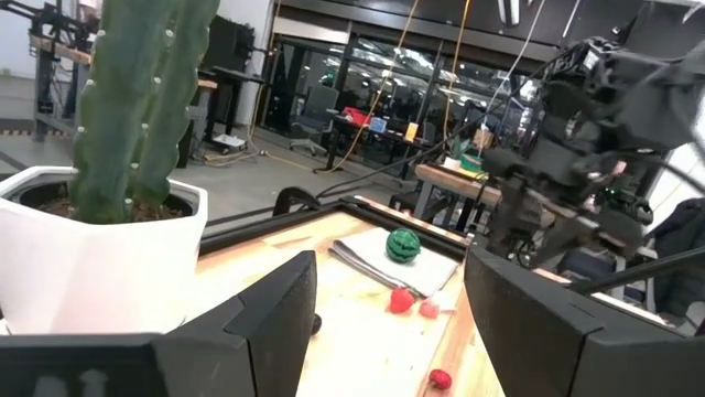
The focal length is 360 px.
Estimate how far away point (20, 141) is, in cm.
300.5
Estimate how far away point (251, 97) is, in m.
4.567
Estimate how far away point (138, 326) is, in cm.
25.9
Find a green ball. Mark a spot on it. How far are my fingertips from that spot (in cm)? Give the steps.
Where the fingertips would meet: at (389, 264), depth ≈ 11.0 cm
Green ball: at (402, 240), depth ≈ 62.5 cm
Ahead = object depth - fingertip depth = 62.5 - 11.0 = 51.5 cm
Right of the fingertips ≈ 7.1 cm
Down from the fingertips ≈ 4.9 cm
Distance = √(ahead² + right² + down²) = √(51.5² + 7.1² + 4.9²) = 52.2 cm
